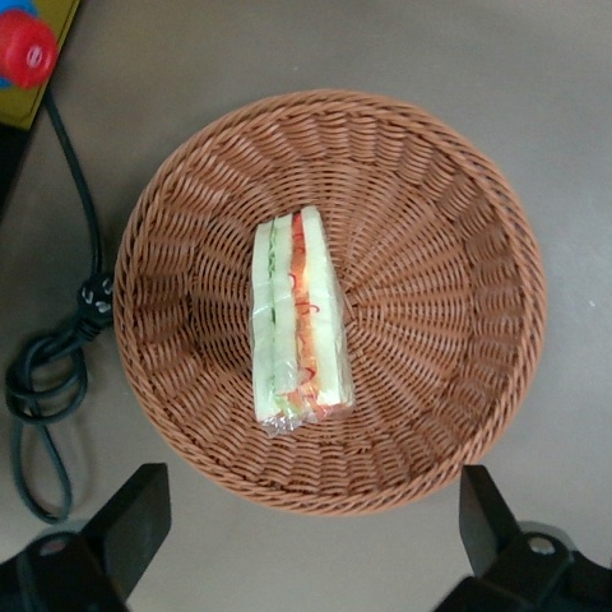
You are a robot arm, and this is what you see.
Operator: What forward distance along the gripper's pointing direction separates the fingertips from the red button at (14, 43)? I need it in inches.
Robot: Approx. 6.2 inches.
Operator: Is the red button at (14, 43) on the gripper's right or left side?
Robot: Confirmed: left.
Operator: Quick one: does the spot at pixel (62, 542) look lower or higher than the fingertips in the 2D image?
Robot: The spot at pixel (62, 542) is lower in the 2D image.
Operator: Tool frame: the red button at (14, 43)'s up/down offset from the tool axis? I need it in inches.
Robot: I'd say 7.3 inches up.
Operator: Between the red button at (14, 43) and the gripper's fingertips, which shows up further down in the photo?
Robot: The gripper's fingertips are further down in the photo.
